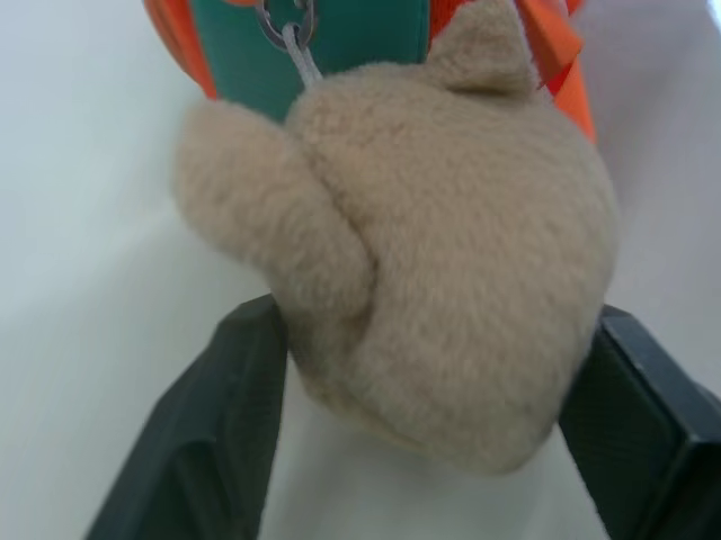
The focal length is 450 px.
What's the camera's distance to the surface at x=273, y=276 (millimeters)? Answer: The surface at x=273, y=276 sits about 71 mm away.
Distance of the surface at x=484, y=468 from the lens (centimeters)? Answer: Its depth is about 7.3 cm.
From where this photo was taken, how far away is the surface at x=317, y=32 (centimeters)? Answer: Looks like 9.1 cm.
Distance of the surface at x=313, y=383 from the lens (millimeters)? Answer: The depth is 86 mm.
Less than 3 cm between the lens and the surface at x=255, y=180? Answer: no
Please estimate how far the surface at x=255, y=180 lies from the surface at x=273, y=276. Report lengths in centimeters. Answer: Approximately 1.6 cm.
